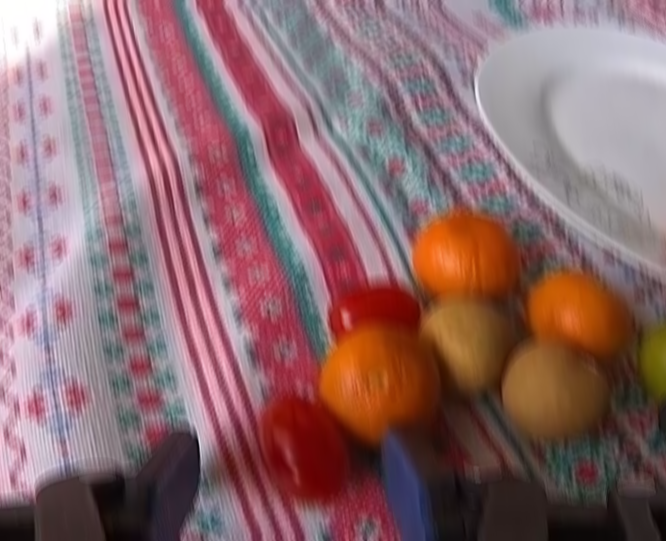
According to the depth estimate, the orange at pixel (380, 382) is 6.5 inches from the camera.
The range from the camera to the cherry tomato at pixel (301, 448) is 6.3 inches.
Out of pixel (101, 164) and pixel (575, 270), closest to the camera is pixel (575, 270).
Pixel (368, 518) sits 6.4 inches from the camera.
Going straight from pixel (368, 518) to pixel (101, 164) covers 6.2 inches.
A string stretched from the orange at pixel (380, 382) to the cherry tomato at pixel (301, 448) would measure 1.0 inches.
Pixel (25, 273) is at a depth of 8.0 inches.
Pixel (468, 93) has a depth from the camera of 11.8 inches.
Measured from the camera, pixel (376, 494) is 6.6 inches away.
